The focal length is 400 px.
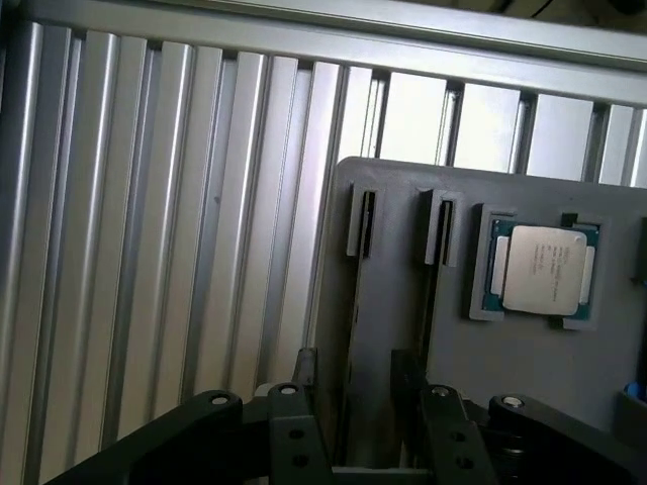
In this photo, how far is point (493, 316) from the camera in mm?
196

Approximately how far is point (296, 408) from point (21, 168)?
211 millimetres

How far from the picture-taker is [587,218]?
0.640 ft

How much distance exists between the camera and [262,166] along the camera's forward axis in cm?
21.3

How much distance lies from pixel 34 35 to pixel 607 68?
12.10 inches

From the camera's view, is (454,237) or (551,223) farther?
(551,223)

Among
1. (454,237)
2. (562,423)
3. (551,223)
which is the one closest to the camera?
(562,423)

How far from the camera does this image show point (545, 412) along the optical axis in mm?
95

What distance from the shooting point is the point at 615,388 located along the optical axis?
20.8 cm

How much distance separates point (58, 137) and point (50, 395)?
0.140 m

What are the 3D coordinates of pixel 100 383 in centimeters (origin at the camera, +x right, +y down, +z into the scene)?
(-12.1, 7.4, 21.4)

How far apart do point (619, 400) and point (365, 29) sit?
0.239m

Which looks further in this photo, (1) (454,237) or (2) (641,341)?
(2) (641,341)

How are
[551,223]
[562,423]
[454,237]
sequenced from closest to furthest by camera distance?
1. [562,423]
2. [454,237]
3. [551,223]

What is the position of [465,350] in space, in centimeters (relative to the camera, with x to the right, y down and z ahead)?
(7.4, 5.4, 20.7)

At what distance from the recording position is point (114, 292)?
214mm

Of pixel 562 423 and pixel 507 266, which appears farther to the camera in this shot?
pixel 507 266

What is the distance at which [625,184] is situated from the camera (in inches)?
8.41

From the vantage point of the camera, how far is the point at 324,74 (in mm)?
211

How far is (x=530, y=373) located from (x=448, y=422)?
0.147 metres

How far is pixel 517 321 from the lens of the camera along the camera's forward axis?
0.206 meters

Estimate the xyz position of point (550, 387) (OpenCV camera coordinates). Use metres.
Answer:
(0.120, 0.074, 0.208)

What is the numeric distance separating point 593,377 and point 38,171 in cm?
31.6
